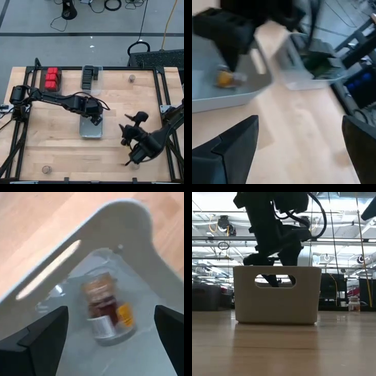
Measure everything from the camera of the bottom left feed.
<question>How much farther forward along the tool axis is the jar at (x=103, y=312) than the fingertips?</question>
<answer>0.036 m ahead.</answer>
<question>How much do the fingers need to go left or right to get in line with the jar at (x=103, y=312)?</question>
<answer>About 0.002 m to the left.</answer>
